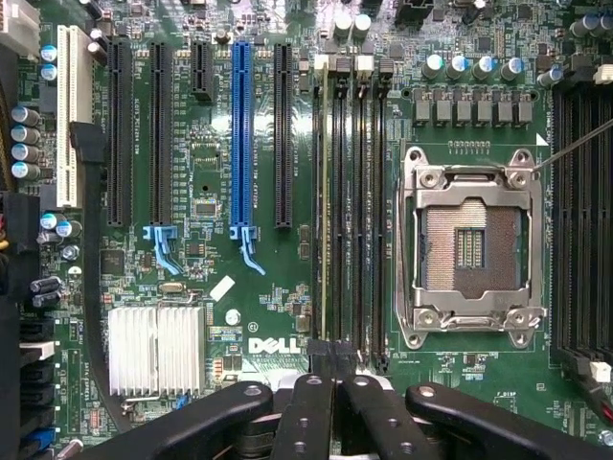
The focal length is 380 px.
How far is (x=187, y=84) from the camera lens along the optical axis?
19.1 centimetres

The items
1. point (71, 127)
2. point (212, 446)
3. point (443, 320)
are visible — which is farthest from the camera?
point (443, 320)

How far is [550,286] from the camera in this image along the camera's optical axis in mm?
194

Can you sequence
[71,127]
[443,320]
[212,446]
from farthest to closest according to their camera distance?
1. [443,320]
2. [71,127]
3. [212,446]

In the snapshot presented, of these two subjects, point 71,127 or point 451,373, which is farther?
point 451,373

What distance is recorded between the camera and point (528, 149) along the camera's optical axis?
0.19 m

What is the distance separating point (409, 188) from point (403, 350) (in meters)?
0.08

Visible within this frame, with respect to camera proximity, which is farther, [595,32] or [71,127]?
[595,32]

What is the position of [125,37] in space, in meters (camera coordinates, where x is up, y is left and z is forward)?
(0.100, 0.092, 0.190)

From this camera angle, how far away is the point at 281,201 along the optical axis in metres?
0.19

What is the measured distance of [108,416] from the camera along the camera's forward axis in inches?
7.48

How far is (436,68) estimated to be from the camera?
185 mm

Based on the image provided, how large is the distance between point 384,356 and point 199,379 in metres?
0.09

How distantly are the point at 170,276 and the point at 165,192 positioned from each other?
0.04 metres

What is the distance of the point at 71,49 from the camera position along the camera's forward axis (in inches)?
6.90

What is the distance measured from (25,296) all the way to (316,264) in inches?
5.54

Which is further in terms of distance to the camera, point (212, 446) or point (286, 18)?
point (286, 18)

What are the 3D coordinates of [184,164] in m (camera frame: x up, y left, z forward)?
(0.036, 0.062, 0.192)

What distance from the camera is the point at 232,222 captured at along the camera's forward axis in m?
0.18

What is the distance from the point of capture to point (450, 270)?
19.0 centimetres

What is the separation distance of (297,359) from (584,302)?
0.15 metres

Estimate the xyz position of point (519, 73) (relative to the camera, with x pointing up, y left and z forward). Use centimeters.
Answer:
(8.1, -10.7, 18.6)

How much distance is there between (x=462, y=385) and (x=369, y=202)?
0.11m
